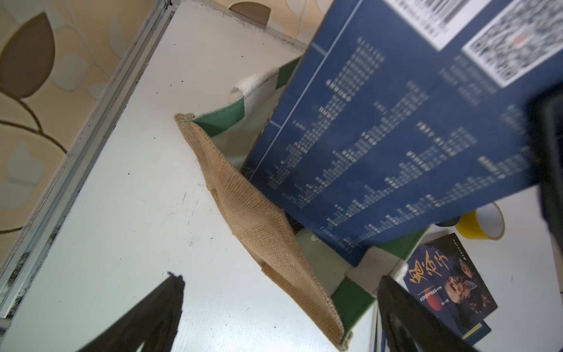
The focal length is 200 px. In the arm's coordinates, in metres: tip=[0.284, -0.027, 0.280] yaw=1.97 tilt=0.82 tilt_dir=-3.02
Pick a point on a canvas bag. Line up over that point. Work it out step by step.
Canvas bag: at (221, 133)
Going straight down, the gripper lands at: (236, 255)
Error right in the image ≈ -0.036 m
Error up in the image ≈ 0.103 m
Image right, in the arm's axes = (cos(yaw), sin(yaw)) = (cos(1.97), sin(1.97)) = (-0.389, 0.921)
Image up, in the arm's axes = (-sin(yaw), cos(yaw)) = (-0.921, -0.389)
Move = error right × image right + error up × image up = -0.036 × (-0.389, 0.921) + 0.103 × (-0.921, -0.389) = (-0.081, -0.073) m
Target = tip + move = (0.284, -0.027) + (-0.081, -0.073) = (0.203, -0.100) m
Distance to move = √((-0.081)² + (-0.073)²) = 0.109 m
Lined up already (within 0.02 m)? 0.109 ≥ 0.02, so no
